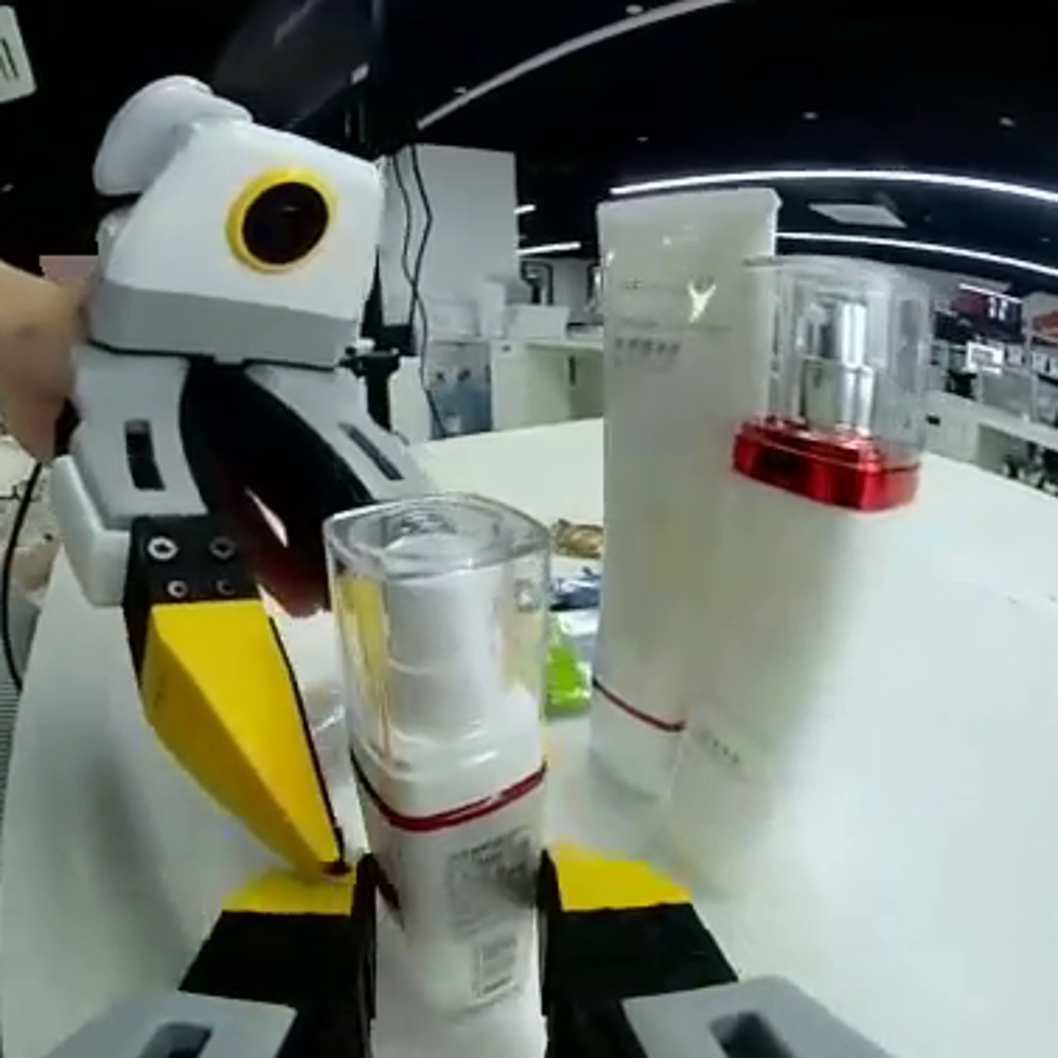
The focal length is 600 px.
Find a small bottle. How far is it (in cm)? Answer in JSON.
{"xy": [442, 576], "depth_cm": 7.3}
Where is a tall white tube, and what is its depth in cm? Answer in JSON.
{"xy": [683, 256], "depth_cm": 12.8}
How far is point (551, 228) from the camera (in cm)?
504.6
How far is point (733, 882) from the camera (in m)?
0.144
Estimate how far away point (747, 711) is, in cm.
12.6
